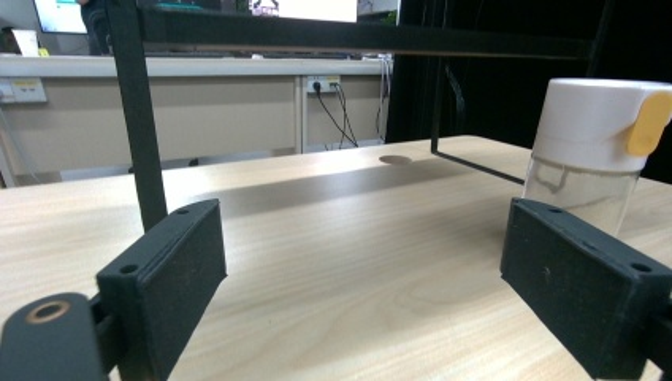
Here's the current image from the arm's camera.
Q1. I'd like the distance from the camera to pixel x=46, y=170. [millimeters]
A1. ~1205 millimeters

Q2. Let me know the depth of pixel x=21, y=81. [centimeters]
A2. ~108.3 centimeters

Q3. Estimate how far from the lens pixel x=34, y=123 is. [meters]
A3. ~1.140 meters

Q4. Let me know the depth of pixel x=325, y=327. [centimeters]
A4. ~22.1 centimeters

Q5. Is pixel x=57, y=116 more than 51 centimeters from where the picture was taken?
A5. yes

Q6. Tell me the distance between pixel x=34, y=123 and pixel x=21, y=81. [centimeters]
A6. ~13.3 centimeters

